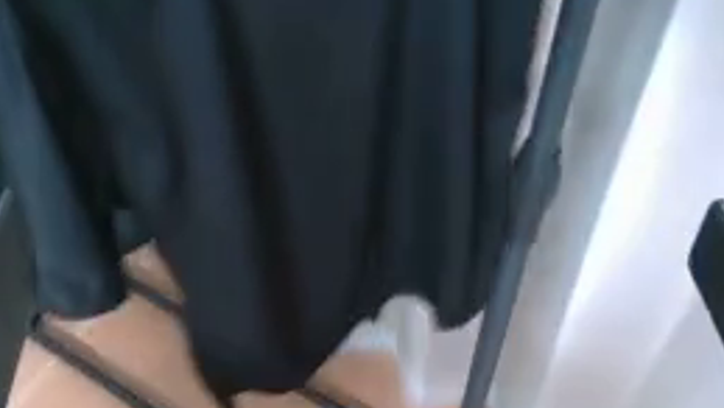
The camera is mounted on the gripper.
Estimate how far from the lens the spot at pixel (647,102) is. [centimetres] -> Roughly 81.3 centimeters.
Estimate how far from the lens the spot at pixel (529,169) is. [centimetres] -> Roughly 60.0 centimeters.
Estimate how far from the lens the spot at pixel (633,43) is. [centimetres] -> Roughly 77.7 centimeters.
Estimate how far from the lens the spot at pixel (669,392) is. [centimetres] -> Roughly 109.1 centimeters.
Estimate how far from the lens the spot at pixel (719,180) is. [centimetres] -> Roughly 84.1 centimeters.
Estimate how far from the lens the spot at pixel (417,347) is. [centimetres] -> Roughly 130.9 centimeters.
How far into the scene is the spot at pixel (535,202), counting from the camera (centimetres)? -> That's 62.1 centimeters.
